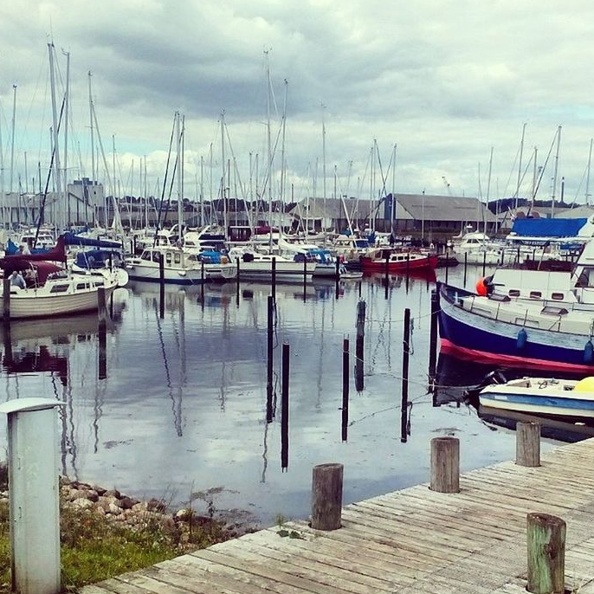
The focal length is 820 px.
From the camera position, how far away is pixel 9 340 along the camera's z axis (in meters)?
35.0

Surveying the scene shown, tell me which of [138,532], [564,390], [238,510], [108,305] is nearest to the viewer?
[138,532]

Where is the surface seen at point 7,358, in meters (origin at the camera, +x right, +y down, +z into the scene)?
(-10.80, 2.33, 31.26)

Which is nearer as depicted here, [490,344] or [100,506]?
[100,506]

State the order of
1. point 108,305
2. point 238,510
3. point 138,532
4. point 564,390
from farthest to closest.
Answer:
point 108,305 → point 564,390 → point 238,510 → point 138,532

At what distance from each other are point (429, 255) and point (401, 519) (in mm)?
69882

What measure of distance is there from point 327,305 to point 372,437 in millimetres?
29936

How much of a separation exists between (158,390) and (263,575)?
19.0m

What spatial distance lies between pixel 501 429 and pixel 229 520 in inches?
387

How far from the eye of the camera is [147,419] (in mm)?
21718

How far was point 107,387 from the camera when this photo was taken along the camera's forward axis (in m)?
26.2

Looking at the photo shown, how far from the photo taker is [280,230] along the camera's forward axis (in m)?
72.5

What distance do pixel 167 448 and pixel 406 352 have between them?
30.6 feet

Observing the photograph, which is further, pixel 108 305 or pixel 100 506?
pixel 108 305

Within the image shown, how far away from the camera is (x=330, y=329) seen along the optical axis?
39032 millimetres

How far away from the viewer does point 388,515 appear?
9.13 meters

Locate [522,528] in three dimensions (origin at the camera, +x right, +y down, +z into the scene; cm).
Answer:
(246, 252, 879)

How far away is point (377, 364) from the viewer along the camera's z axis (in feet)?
99.9

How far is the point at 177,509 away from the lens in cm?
1404

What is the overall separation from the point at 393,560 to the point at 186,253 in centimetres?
5830

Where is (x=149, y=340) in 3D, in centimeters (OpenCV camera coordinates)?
(-641, 192, 3615)

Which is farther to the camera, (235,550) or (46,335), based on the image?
(46,335)

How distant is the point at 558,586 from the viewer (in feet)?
22.2
